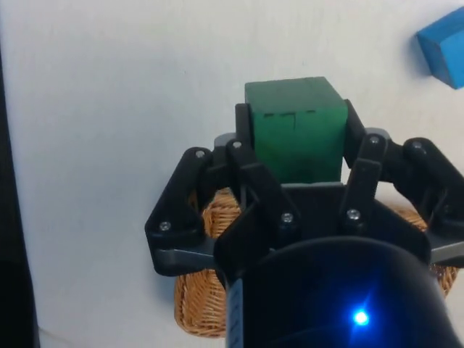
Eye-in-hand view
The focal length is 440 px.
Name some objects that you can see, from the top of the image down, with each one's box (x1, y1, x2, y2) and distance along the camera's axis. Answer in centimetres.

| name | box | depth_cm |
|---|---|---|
| blue cube | [418, 7, 464, 89] | 38.0 |
| brown wicker basket | [175, 191, 457, 338] | 51.8 |

